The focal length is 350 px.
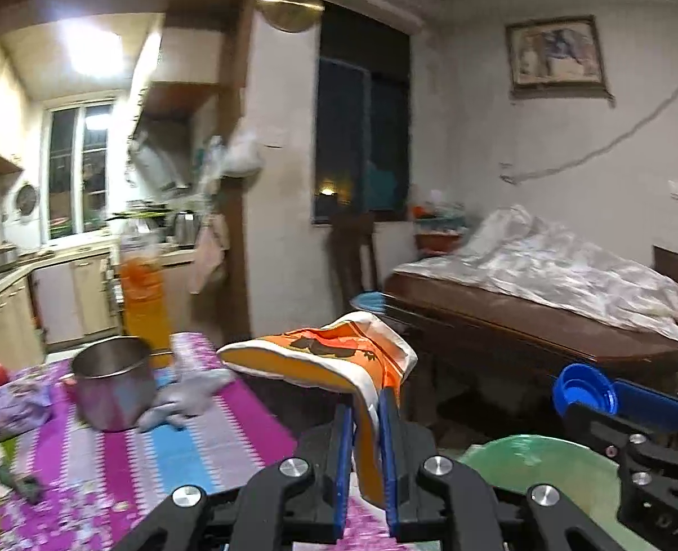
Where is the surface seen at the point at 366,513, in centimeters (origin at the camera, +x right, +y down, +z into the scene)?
(2.2, 22.6, 27.2)

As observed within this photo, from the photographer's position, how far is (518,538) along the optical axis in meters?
0.055

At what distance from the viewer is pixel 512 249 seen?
1.362 m

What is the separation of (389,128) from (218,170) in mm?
1166

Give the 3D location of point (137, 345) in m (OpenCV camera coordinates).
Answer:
(-0.319, 0.098, 0.466)

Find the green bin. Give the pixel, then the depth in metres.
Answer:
(532, 464), 0.337 metres

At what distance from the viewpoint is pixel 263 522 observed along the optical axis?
0.059m

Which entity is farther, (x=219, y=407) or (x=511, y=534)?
(x=219, y=407)

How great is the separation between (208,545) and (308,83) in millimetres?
1797

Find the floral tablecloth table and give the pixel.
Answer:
(54, 509)

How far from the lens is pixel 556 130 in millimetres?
1505

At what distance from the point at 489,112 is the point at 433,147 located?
0.467 metres

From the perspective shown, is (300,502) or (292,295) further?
(292,295)

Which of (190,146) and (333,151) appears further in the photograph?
(190,146)

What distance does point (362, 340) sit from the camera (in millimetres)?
165

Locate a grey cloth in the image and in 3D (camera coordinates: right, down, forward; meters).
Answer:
[190,396], at (-0.206, 0.158, 0.420)

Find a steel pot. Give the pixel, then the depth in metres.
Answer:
(111,382), 0.357 metres

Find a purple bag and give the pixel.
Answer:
[9,407]

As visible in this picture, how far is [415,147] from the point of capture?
219.6 cm

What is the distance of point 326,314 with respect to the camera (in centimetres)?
182.6

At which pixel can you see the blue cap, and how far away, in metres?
(584, 391), 0.149 metres

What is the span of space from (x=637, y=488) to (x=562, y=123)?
79.37 inches

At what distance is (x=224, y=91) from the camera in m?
1.428
